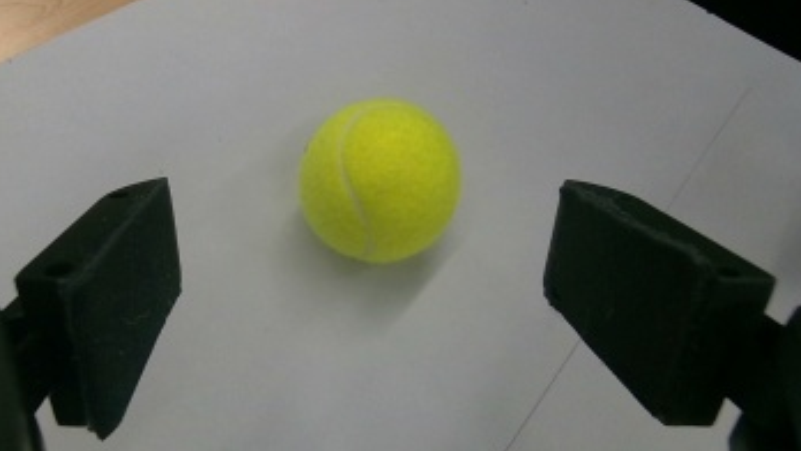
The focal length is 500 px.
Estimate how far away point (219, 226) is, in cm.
22.4
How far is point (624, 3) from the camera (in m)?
0.367
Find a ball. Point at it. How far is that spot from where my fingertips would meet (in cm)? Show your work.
Where the fingertips would meet: at (353, 231), depth ≈ 10.8 cm
Ball: at (378, 182), depth ≈ 17.8 cm
Forward = object depth − fingertip depth = 17.8 − 10.8 = 7.0 cm
Right of the fingertips ≈ 1.2 cm
Down from the fingertips ≈ -2.0 cm
Distance = √(forward² + right² + down²) = √(7.0² + 1.2² + (-2.0)²) = 7.4 cm
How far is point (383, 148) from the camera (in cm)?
17.9
